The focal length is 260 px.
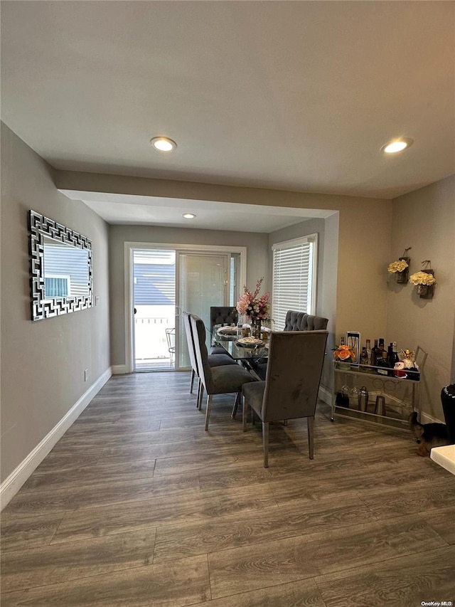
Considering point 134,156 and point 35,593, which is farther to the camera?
point 134,156

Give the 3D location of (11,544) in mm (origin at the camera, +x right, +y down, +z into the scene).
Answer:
(-1176, 1314, 1391)

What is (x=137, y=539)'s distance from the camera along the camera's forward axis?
143 cm

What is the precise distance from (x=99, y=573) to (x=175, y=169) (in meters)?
2.74

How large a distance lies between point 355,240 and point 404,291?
78 centimetres

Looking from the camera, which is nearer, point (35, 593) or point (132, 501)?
point (35, 593)

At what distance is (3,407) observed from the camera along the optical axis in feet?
5.30

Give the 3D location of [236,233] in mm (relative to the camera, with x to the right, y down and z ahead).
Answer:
(160, -1263, 4578)

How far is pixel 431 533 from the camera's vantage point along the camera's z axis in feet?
4.90

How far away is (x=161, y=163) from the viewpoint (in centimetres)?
217

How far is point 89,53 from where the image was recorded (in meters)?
1.12

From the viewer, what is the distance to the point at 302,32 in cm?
101

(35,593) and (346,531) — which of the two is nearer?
(35,593)

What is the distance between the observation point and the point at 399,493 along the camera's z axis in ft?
5.85

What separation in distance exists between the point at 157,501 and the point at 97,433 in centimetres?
112

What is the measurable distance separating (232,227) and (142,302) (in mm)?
2435

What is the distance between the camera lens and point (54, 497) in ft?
5.61

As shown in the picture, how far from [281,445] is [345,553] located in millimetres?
976

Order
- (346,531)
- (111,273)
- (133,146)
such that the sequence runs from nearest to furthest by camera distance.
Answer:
(346,531), (133,146), (111,273)

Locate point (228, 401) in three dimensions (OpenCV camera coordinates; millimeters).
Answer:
(14, 1262, 3281)

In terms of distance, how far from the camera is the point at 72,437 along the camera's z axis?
2.38 meters

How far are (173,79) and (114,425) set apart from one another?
2862 millimetres

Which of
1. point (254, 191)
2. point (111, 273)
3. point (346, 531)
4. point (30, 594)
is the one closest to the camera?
point (30, 594)
